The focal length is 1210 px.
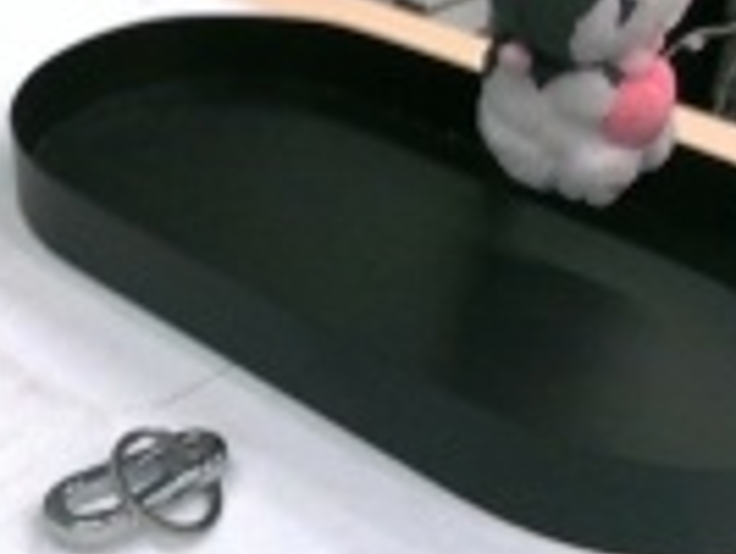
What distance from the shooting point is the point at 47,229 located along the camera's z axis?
14.75 inches

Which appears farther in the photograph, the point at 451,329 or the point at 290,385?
the point at 451,329

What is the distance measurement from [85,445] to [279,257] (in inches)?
3.96

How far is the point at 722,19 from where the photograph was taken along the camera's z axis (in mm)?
1780

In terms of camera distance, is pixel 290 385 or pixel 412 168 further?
pixel 412 168

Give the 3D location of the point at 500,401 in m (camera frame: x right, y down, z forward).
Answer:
(0.035, 0.033, 0.340)

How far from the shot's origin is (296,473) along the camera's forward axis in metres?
0.312

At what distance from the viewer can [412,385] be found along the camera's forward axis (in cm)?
30.3

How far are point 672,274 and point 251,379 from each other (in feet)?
0.469

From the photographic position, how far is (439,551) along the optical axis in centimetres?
29.5

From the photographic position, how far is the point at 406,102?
46.3cm

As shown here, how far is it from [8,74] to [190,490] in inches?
9.80

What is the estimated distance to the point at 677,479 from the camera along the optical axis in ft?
0.931

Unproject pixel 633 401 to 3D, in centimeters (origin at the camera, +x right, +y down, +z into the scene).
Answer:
(7.1, 3.3, 34.4)

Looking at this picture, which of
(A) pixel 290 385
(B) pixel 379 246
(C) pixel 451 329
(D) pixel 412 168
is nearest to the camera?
(A) pixel 290 385

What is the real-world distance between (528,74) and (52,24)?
0.857ft

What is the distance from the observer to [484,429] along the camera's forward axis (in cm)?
29.4

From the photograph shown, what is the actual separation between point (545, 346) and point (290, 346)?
80 mm

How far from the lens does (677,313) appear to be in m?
0.380

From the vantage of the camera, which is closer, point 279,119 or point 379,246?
point 379,246

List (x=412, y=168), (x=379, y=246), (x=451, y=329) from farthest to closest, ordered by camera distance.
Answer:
(x=412, y=168) → (x=379, y=246) → (x=451, y=329)

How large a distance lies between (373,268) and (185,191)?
0.076 m

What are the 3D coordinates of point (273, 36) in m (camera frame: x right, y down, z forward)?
(-0.038, -0.096, 0.471)
